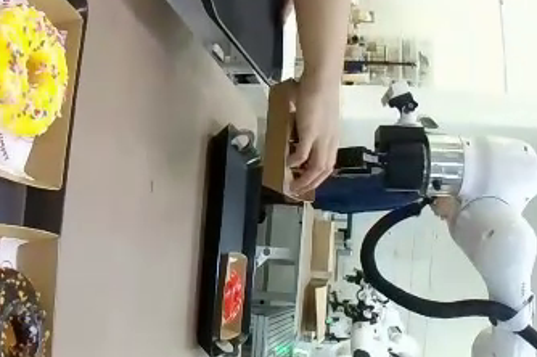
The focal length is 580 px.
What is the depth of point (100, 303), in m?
0.60
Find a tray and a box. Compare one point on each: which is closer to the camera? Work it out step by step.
Tray: at (232, 163), depth ≈ 98.7 cm
Box: at (47, 163), depth ≈ 42.7 cm
Comparison: 42.7 < 98.7
Closer to the camera: box
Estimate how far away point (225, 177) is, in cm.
95.3
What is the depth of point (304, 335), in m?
2.96
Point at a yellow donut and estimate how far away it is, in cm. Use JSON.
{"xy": [18, 55], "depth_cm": 35.7}
